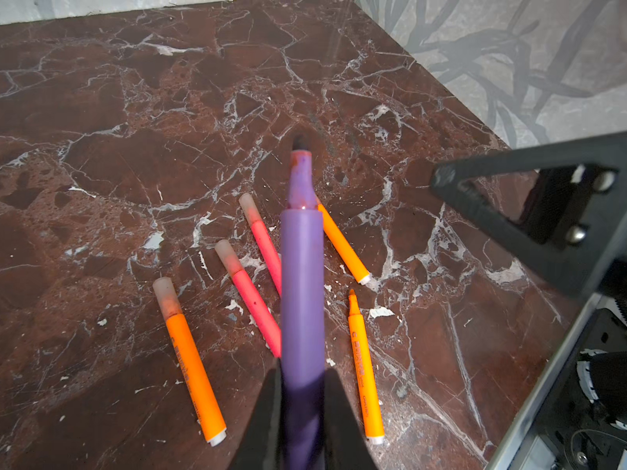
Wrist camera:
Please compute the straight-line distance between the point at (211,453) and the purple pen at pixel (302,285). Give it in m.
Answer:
about 0.198 m
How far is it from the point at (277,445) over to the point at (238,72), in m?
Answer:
about 0.448 m
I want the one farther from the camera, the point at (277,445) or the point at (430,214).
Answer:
the point at (430,214)
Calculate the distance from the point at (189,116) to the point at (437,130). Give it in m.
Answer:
about 0.389 m
